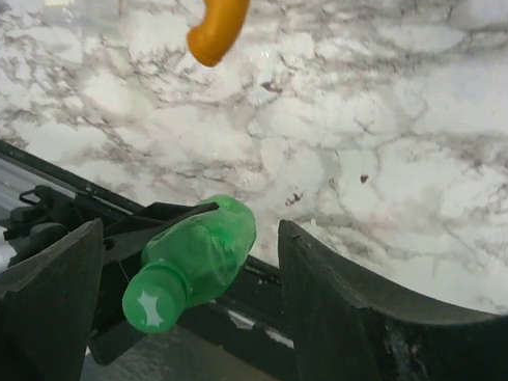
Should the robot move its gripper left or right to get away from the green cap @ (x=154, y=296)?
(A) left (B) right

(B) right

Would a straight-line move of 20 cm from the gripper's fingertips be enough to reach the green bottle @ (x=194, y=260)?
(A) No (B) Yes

(B) Yes

